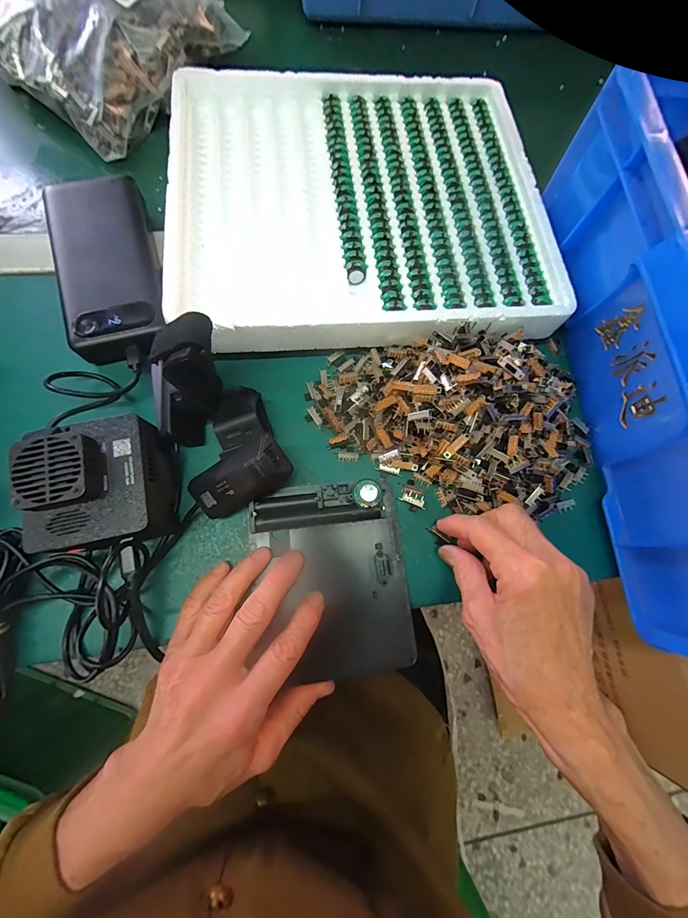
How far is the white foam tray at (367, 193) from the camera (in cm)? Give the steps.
Edges: (162, 270), (567, 270)
Physical size: about 35.1 cm
Size in pixels = 567 - 162 = 405 px
Focal length: about 340 px
Distance = focal length * physical size / size in pixels = 340 * 35.1 / 405 = 29.5 cm
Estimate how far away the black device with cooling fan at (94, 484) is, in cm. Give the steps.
Edges: (10, 497), (179, 471)
Physical size: about 11.1 cm
Size in pixels = sqrt((179 - 10)^2 + (497 - 471)^2) = 171 px
Distance = focal length * physical size / size in pixels = 340 * 11.1 / 171 = 22.1 cm
